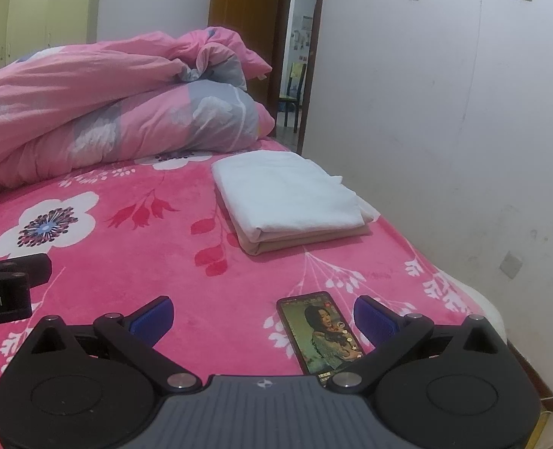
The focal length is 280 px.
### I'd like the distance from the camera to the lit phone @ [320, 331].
12.4 inches.

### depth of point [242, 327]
12.5 inches.

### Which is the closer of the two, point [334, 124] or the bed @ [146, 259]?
The bed @ [146, 259].

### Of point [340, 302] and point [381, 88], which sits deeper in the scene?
Point [381, 88].

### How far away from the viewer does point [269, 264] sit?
16.8 inches.

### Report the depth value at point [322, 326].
12.7 inches.

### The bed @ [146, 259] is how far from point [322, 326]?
10.9 inches.

